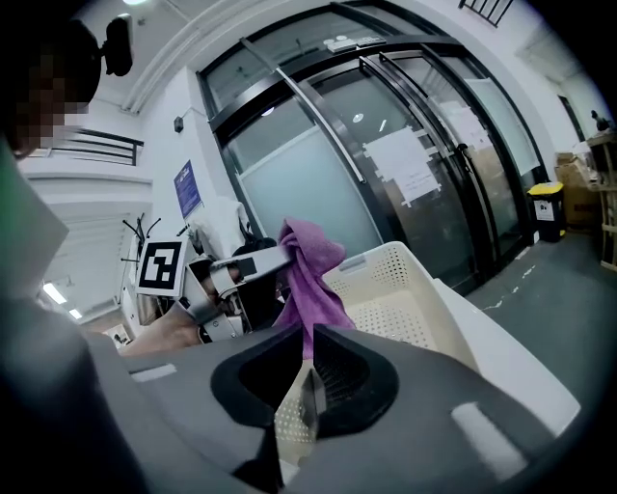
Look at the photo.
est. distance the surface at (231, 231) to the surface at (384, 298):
78 cm
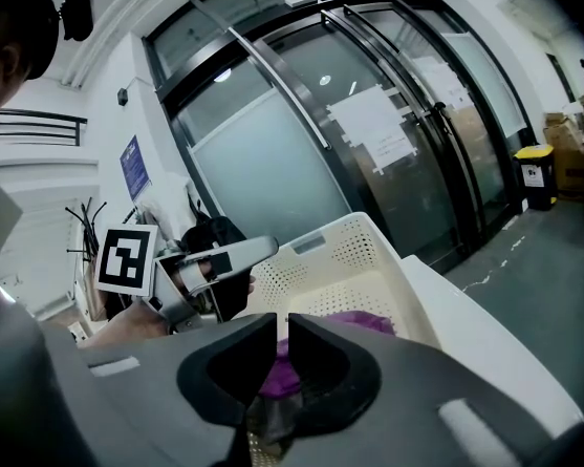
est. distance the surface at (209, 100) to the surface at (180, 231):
128 cm
